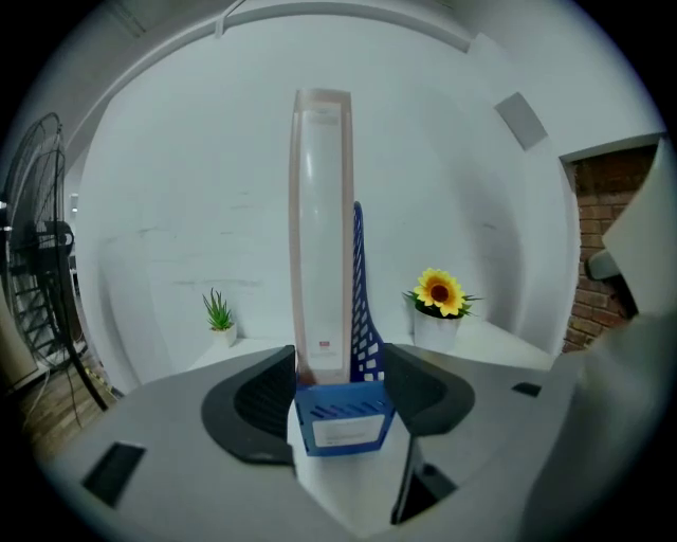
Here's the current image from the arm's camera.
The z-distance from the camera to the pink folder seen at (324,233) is 0.084 meters.
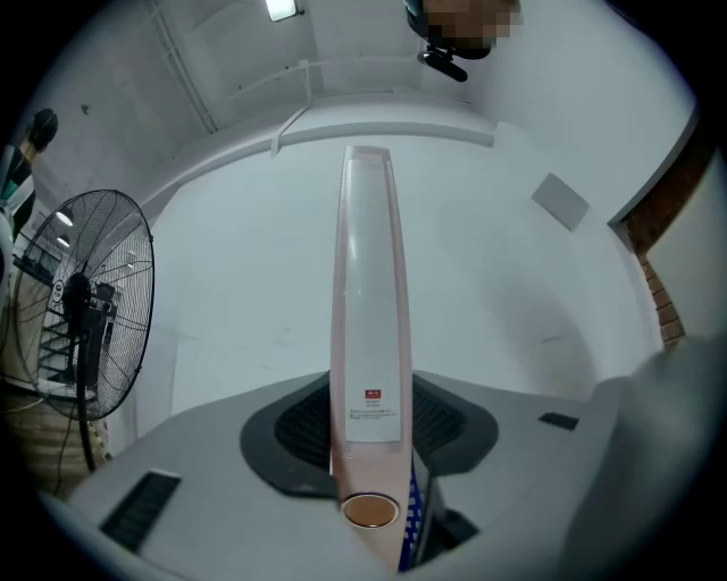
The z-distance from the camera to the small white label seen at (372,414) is 0.069 meters.
